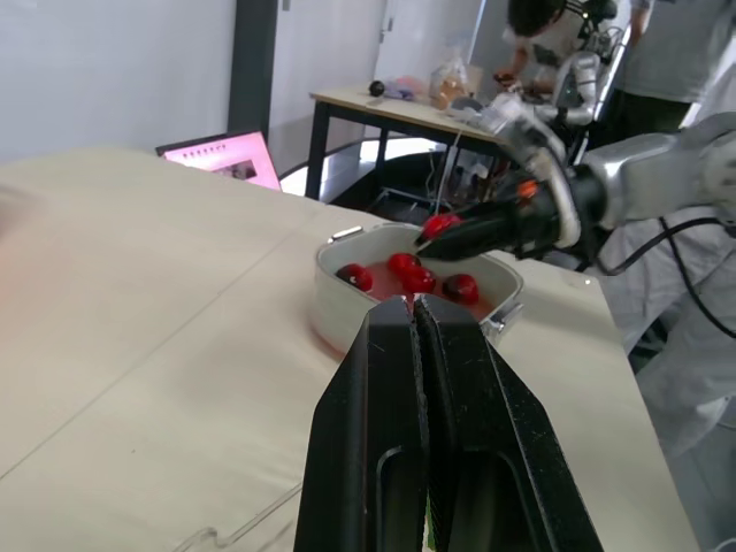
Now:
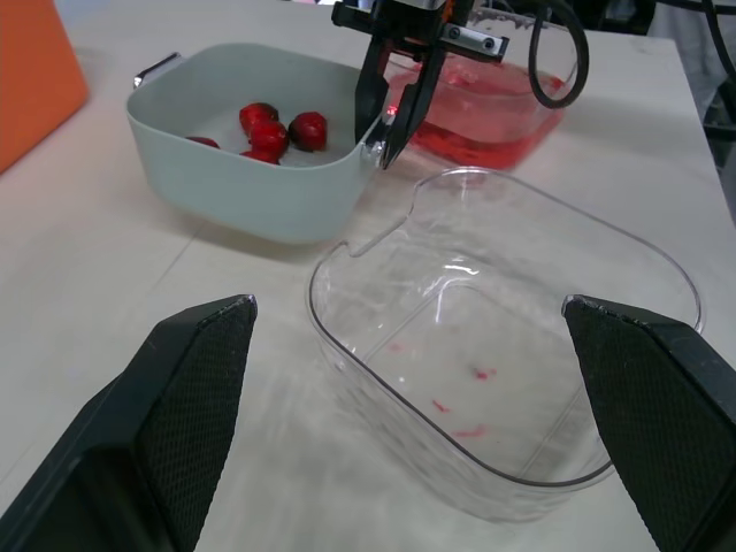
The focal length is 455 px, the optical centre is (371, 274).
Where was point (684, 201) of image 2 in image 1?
[626, 459]
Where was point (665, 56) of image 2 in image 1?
[591, 291]
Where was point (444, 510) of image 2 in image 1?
out of view
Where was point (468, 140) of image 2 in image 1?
hidden
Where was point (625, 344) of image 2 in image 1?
on the gripper
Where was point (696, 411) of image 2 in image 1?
on the gripper
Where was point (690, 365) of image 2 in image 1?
on the gripper
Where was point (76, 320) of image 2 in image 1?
out of view
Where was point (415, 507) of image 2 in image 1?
out of view
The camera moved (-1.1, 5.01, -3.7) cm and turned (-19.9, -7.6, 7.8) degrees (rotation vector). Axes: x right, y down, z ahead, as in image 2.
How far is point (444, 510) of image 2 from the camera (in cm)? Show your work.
Same point in image 1: out of view, so can't triangulate
Depth ≈ 21.1 cm
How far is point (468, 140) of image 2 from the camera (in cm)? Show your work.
Same point in image 1: hidden, so can't triangulate
Depth ≈ 36.4 cm
